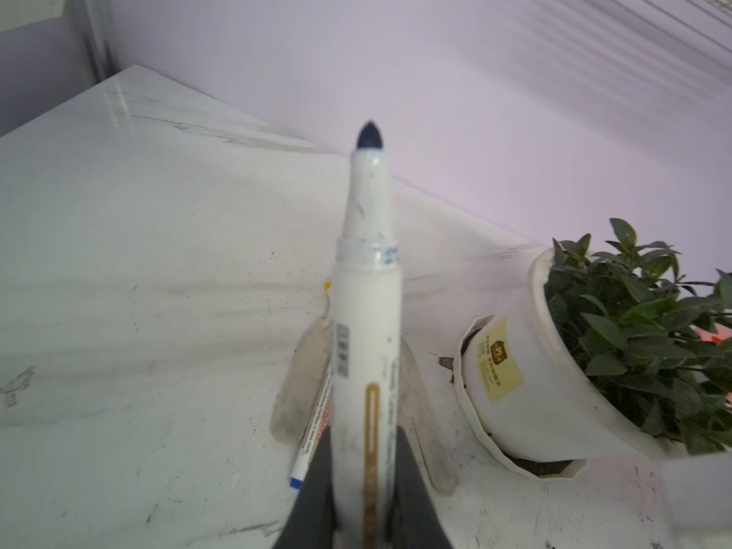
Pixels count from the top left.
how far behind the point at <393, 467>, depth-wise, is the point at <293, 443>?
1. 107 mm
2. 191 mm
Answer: 2
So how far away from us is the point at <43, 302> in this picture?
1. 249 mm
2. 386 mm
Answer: 1
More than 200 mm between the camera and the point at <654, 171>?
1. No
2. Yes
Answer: 2
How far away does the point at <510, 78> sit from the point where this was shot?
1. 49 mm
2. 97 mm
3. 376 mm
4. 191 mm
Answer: 3
